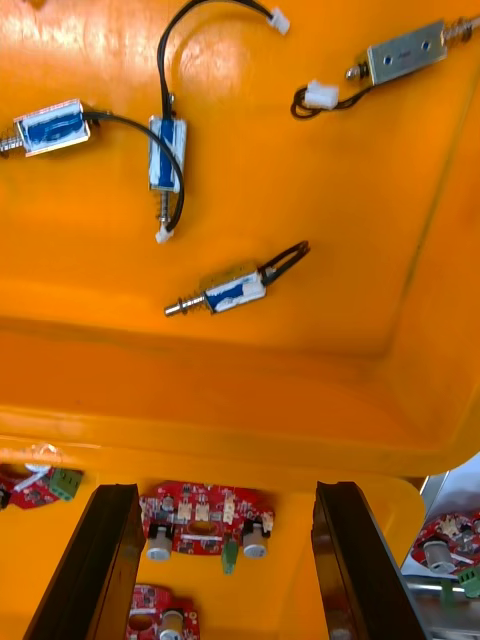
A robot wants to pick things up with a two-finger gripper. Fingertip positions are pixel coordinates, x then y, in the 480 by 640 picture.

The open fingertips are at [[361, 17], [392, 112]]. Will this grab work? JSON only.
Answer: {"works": true}

